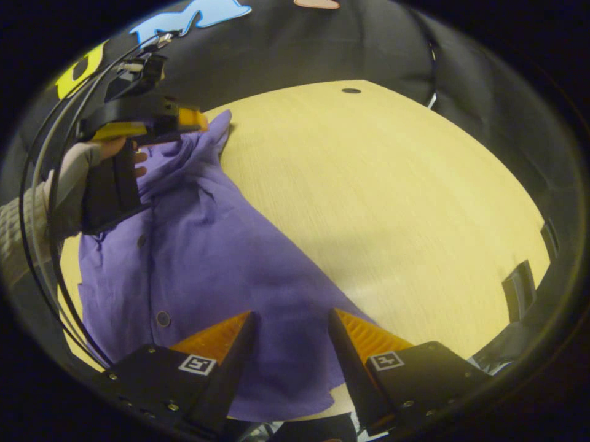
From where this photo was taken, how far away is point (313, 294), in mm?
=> 151 millimeters
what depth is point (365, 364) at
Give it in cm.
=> 6.3 centimeters
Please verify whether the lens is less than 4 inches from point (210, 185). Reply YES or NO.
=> NO
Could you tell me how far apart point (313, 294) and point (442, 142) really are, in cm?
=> 36.3 centimeters
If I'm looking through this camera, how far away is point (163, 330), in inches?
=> 5.7 inches
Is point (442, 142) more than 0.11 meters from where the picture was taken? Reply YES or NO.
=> YES
